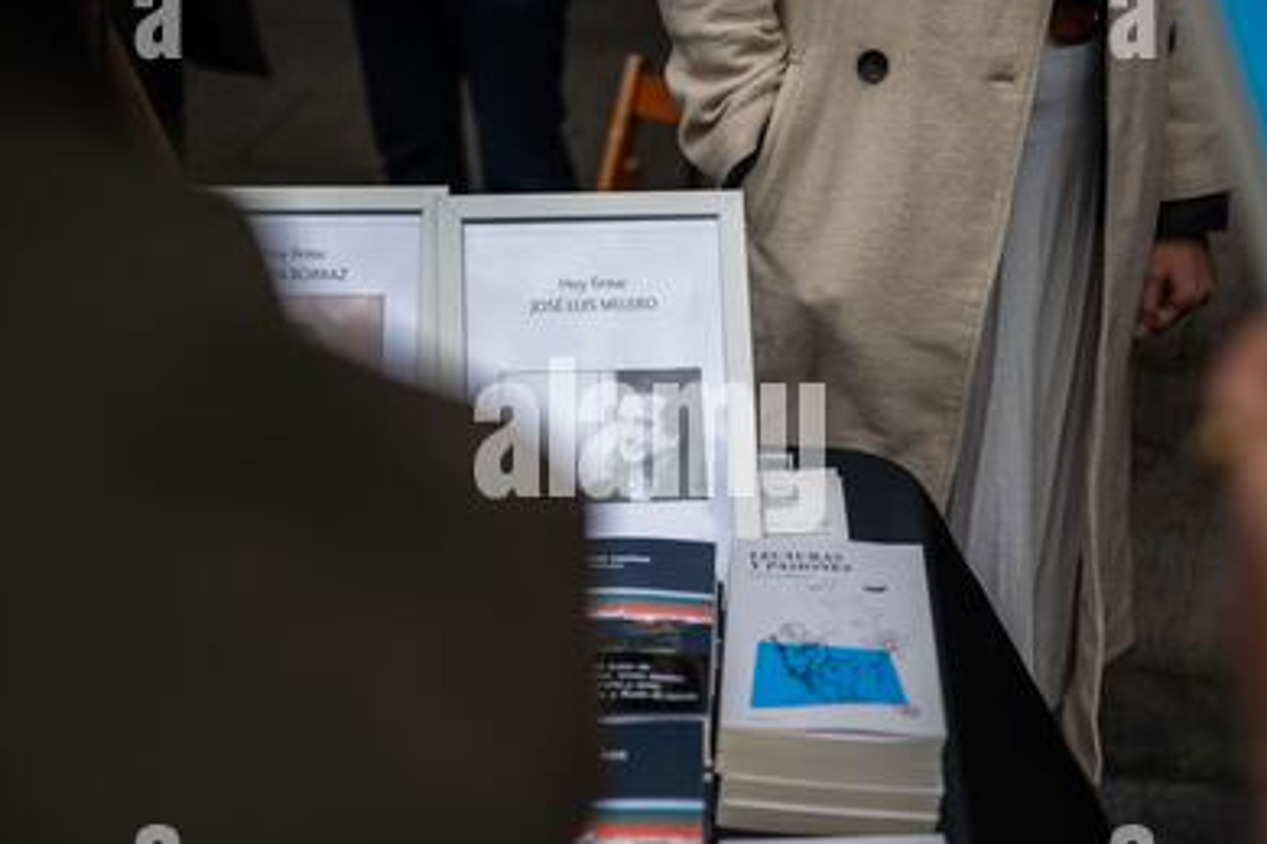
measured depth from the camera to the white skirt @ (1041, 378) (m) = 2.37
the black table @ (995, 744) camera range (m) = 1.67
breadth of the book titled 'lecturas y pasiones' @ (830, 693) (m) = 0.14
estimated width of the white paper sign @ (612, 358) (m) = 0.20
